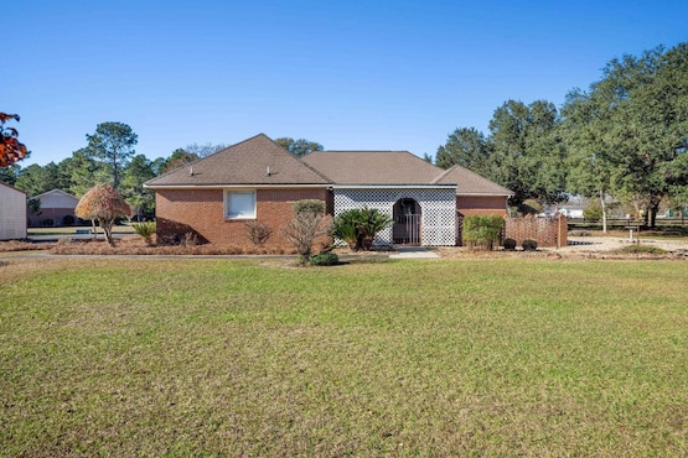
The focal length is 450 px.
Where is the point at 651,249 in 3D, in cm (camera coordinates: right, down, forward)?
(1317, 87, 1897)

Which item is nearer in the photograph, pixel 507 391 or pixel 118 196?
pixel 507 391

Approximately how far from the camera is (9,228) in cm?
3098

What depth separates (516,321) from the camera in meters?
7.99

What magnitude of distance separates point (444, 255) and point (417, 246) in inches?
171

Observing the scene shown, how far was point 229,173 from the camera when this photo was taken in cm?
2181

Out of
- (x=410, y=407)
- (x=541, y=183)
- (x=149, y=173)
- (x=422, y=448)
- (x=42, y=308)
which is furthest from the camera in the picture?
(x=149, y=173)

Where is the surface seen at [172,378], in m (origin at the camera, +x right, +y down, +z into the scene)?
(-2.05, 1.79, 5.50)

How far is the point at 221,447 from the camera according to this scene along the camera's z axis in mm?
3991

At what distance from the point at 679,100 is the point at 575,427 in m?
35.4

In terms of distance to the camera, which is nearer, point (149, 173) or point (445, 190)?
point (445, 190)

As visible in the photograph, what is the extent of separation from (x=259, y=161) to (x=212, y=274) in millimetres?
10421

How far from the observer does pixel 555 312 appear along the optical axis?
8651 millimetres

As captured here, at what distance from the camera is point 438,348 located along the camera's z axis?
651cm

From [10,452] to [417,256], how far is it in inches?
605

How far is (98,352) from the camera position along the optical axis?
6.45 metres

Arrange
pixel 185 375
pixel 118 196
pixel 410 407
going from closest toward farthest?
pixel 410 407 < pixel 185 375 < pixel 118 196

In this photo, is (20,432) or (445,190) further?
(445,190)

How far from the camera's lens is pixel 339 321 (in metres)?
8.00

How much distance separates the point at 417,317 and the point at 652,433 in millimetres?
4404

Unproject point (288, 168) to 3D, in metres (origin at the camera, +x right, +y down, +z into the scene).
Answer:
(-2.75, -2.98, 22.24)

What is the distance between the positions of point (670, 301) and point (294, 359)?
8565 millimetres

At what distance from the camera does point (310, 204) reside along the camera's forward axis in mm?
19727
